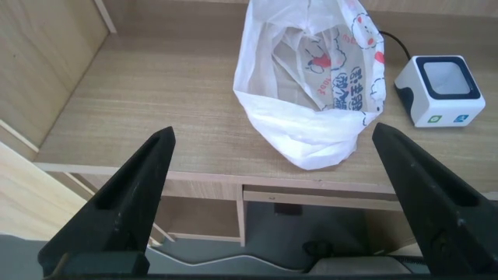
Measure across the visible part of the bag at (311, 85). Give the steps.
Physical size ≈ 22.3 cm
Opposite edges: (233, 85), (385, 85)
Size in the image = 385 - 233 = 152 px
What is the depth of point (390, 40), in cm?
56.5
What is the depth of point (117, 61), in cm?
50.4
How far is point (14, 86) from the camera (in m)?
0.354
